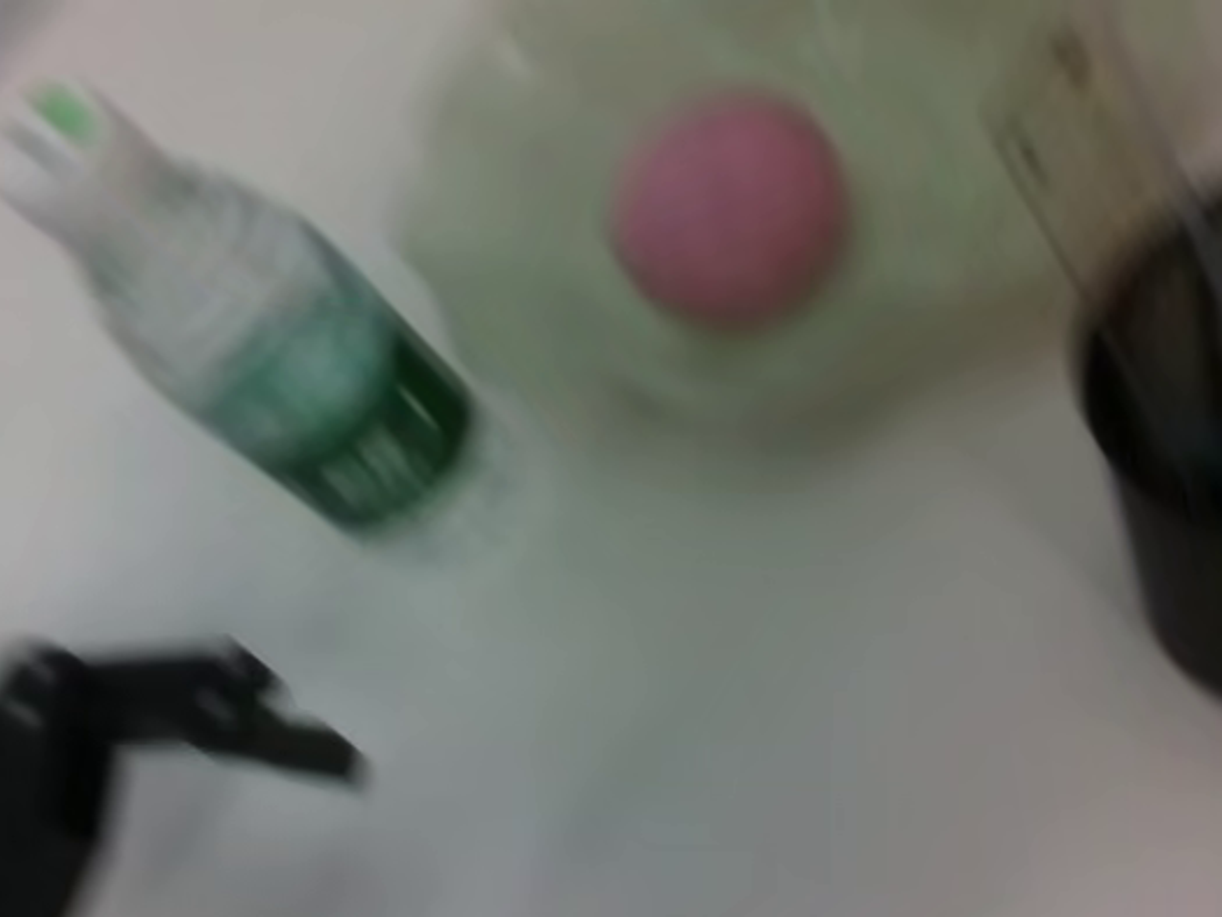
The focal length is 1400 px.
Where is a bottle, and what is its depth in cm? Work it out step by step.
Location: (268, 327)
Endpoints: (156, 387), (302, 217)
Apparent size = √((302 − 156)² + (387 − 217)²) = 224 px
True size ≈ 5.6 cm
Depth = focal length × true size ÷ apparent size = 1400 × 5.6 ÷ 224 = 35.0 cm
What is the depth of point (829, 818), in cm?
34.0
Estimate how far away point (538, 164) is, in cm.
46.7
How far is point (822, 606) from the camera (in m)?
0.365
